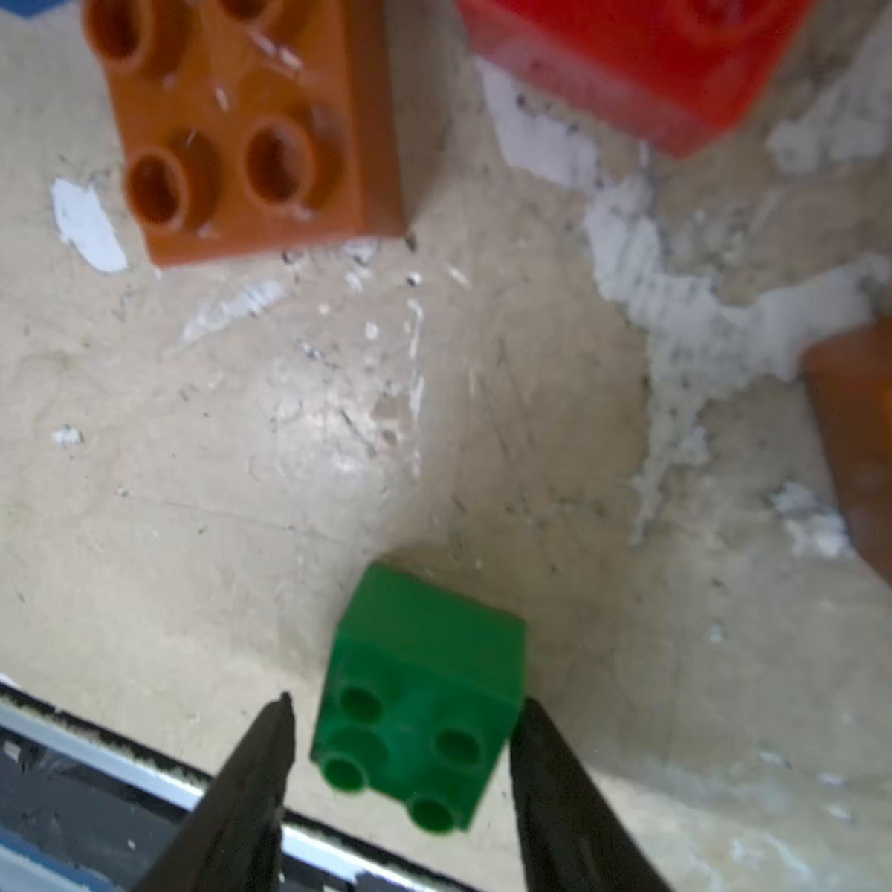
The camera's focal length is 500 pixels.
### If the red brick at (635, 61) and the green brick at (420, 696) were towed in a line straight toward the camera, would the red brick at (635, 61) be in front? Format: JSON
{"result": "yes"}

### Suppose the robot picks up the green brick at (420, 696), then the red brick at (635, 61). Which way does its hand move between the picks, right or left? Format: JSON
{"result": "right"}

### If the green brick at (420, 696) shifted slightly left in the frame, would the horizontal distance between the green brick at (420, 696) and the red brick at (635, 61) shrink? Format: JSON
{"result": "no"}

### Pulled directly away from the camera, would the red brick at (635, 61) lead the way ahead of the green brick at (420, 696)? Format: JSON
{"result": "no"}

